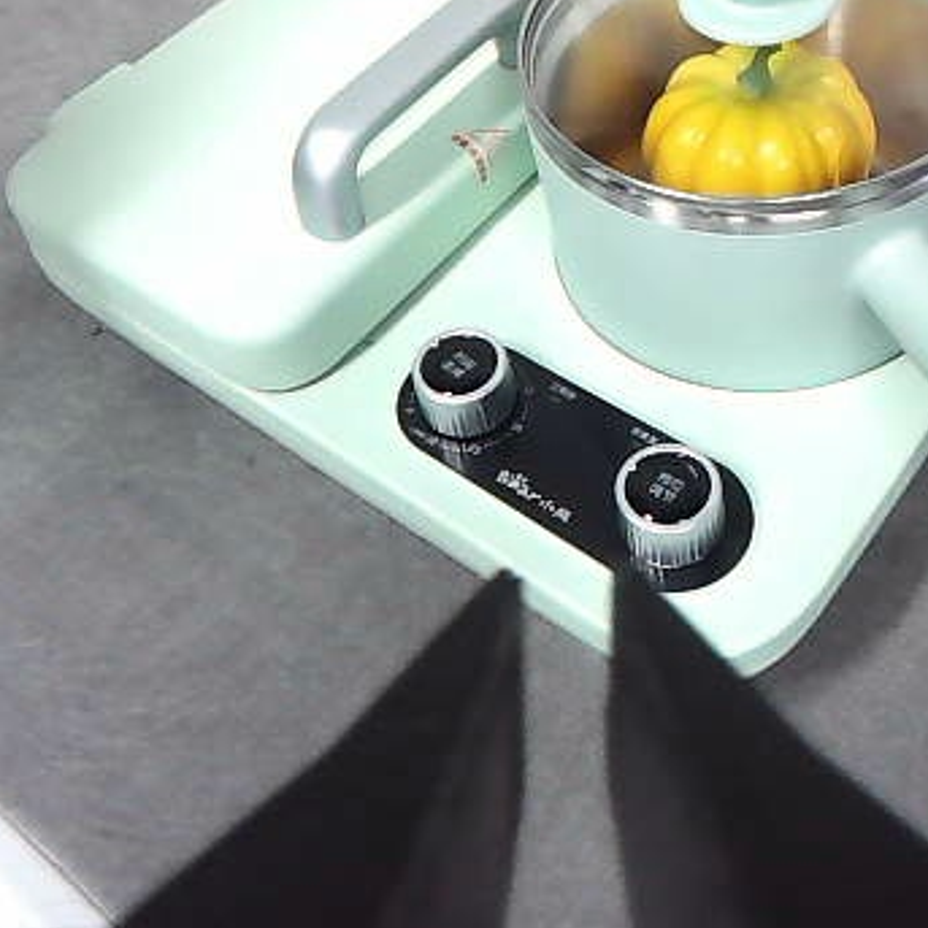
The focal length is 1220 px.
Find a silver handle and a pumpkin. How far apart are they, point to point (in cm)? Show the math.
Silver handle: at (488, 9), depth ≈ 45.0 cm
Pumpkin: at (750, 120), depth ≈ 42.2 cm
Gap across the image ≈ 10.3 cm
Depth gap = 45.0 - 42.2 = 2.8 cm
Total distance = √(gap across the image² + depth gap²) = √(10.3² + 2.8²) = 10.7 cm
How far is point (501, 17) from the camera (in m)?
0.45
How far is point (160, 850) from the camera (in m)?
0.39
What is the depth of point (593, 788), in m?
0.39
